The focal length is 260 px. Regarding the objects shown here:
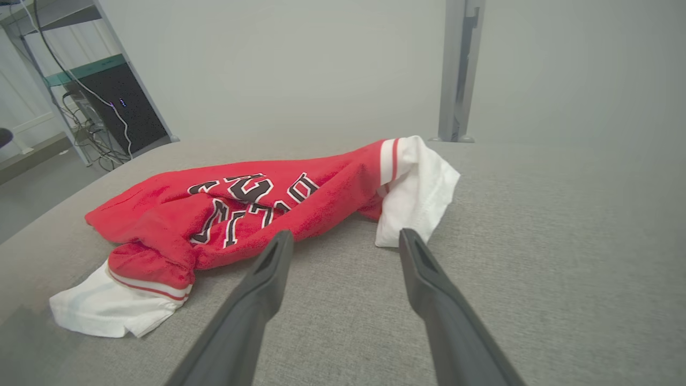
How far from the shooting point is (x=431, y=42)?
54.6cm

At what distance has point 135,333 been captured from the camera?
0.689 ft

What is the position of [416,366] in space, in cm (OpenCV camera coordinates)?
(4.6, 9.5, 16.2)

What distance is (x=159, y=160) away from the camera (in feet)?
1.651

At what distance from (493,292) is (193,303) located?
0.784 feet

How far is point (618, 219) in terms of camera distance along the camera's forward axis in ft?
0.728

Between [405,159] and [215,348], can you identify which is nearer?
[215,348]

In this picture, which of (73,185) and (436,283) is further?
(73,185)

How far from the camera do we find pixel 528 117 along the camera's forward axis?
0.576 metres

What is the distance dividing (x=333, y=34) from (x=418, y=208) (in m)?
0.582

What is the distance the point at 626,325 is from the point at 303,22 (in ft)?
2.404

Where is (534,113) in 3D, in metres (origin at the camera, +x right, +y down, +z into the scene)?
(0.420, -0.219, 0.566)

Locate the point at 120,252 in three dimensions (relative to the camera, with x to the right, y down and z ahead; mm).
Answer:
(-189, 33, 220)

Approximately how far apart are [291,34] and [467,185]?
589 mm

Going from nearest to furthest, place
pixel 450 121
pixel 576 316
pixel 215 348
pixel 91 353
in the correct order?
pixel 215 348, pixel 576 316, pixel 91 353, pixel 450 121

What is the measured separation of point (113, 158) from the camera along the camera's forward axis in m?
1.530

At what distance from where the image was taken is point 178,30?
0.718 meters

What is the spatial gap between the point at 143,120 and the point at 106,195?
1638mm

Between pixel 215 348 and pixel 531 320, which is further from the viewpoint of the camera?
pixel 531 320

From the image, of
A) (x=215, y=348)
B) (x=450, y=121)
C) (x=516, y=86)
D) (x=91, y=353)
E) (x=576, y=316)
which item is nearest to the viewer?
(x=215, y=348)

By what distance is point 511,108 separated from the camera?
0.578 metres

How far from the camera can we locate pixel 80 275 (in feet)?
0.913

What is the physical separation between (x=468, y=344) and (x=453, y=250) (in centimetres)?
17.1
